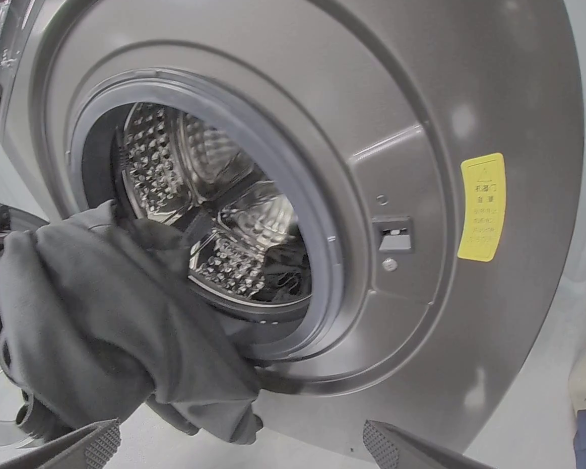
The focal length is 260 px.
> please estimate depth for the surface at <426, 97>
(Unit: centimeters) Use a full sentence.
From where the picture was taken, the surface at <426, 97> is about 10.5 cm away.
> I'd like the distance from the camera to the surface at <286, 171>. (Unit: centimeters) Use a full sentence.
Relative to the camera, the surface at <286, 171> sits at a depth of 15.0 cm.
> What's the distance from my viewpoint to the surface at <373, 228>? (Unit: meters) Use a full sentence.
The camera sees the surface at <373, 228> at a depth of 0.155 m.
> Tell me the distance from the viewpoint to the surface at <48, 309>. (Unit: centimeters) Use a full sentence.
Seen from the camera, the surface at <48, 309> lies at a depth of 10.5 cm.
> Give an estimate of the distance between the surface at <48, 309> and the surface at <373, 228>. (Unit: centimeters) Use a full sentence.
The estimated distance from the surface at <373, 228> to the surface at <48, 309> is 19.8 cm.
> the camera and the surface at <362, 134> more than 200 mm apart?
No
